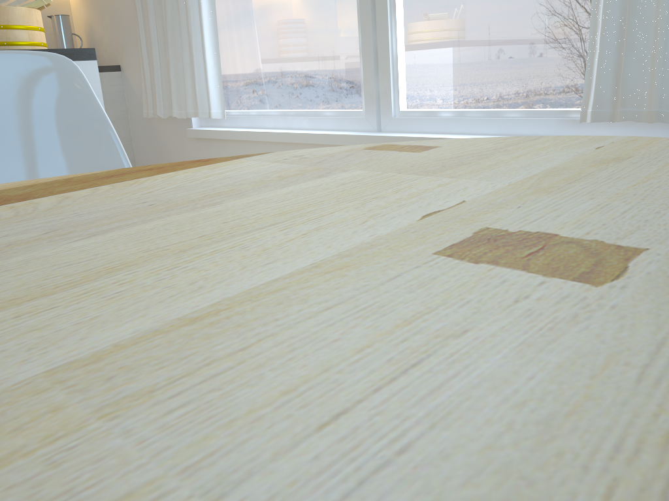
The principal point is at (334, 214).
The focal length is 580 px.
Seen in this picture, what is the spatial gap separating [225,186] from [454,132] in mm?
1882

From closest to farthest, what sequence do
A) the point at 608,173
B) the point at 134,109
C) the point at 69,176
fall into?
the point at 608,173, the point at 69,176, the point at 134,109

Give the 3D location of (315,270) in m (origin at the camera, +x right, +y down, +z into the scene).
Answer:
(-0.01, 0.03, 0.30)

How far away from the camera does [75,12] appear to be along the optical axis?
4111mm

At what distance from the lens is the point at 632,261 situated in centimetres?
29

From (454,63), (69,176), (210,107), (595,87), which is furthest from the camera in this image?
(210,107)

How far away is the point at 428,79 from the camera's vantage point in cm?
238

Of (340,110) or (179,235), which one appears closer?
(179,235)

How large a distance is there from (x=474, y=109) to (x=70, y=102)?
5.23 feet

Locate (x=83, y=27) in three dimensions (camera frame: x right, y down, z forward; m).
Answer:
(-1.76, -1.32, 4.07)

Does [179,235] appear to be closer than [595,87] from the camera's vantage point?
Yes

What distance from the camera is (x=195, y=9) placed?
3059 mm

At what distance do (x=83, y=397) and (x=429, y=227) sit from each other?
23cm

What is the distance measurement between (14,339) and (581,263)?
263 millimetres

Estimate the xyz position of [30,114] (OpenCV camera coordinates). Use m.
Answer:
(-0.56, -0.18, 1.07)

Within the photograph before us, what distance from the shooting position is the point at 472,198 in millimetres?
437

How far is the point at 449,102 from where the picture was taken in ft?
7.68

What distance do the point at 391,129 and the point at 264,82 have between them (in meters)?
0.88

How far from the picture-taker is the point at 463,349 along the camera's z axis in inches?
8.2

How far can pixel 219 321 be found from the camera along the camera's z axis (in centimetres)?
25

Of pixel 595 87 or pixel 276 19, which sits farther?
pixel 276 19

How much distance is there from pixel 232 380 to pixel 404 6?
7.84 feet

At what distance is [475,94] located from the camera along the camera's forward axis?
7.39 ft
